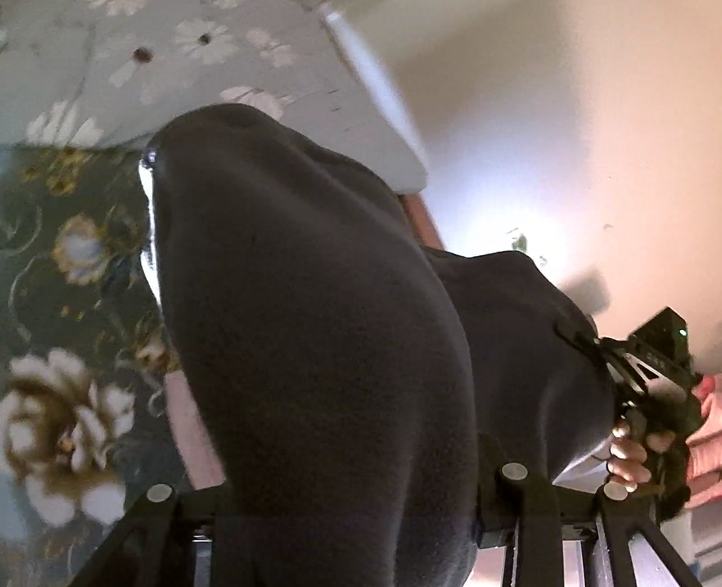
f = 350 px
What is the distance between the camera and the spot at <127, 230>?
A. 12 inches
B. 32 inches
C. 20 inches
A
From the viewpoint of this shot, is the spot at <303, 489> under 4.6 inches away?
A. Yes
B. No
A
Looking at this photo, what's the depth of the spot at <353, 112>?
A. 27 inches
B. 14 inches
A
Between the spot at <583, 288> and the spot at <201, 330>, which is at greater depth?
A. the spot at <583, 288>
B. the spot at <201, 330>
A
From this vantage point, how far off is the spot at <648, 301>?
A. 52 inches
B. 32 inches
A
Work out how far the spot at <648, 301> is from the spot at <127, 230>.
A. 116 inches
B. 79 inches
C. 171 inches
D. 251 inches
B
